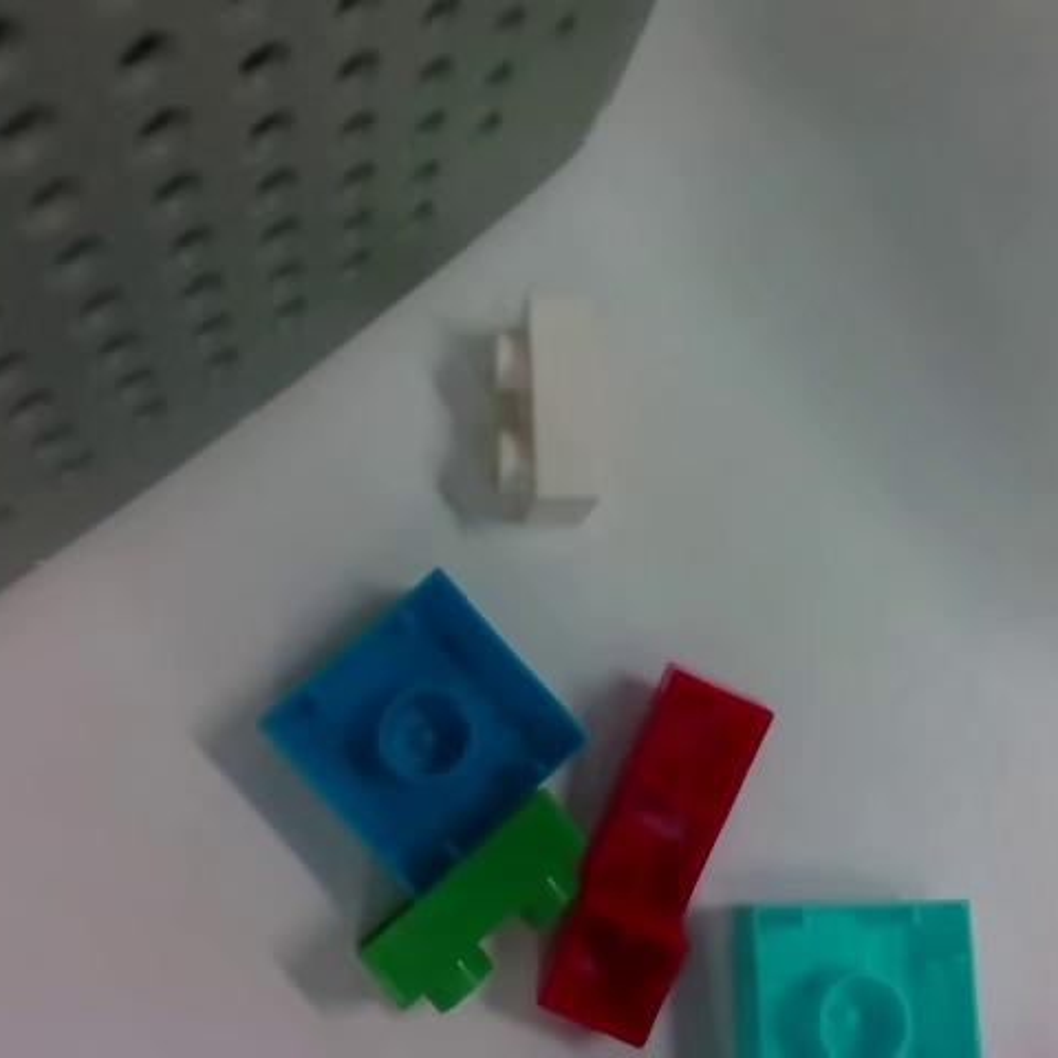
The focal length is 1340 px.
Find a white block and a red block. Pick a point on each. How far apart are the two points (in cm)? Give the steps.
White block: pixel (547, 362), depth ~ 19.2 cm
Red block: pixel (620, 946), depth ~ 17.8 cm
Gap across the image ~ 8.0 cm
Depth gap = 19.2 - 17.8 = 1.4 cm
Total distance = sqrt(gap across the image**2 + depth gap**2) = sqrt(8.0**2 + 1.4**2) = 8.1 cm
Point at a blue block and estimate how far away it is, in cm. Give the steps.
Location: (424, 732)
Edge pixels: (338, 811), (513, 656)
Apparent span = sqrt((513 - 338)**2 + (811 - 656)**2) = 234 px
Real span ~ 3.1 cm
Depth = focal length * real span / apparent span = 1340 * 3.1 / 234 = 17.8 cm
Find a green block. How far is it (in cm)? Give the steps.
Location: (523, 871)
Edge pixels: (389, 991), (577, 831)
Apparent span = sqrt((577 - 389)**2 + (991 - 831)**2) = 247 px
Real span ~ 3.1 cm
Depth = focal length * real span / apparent span = 1340 * 3.1 / 247 = 16.8 cm
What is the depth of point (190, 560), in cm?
18.9
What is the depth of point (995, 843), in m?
0.200
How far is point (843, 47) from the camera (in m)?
0.227
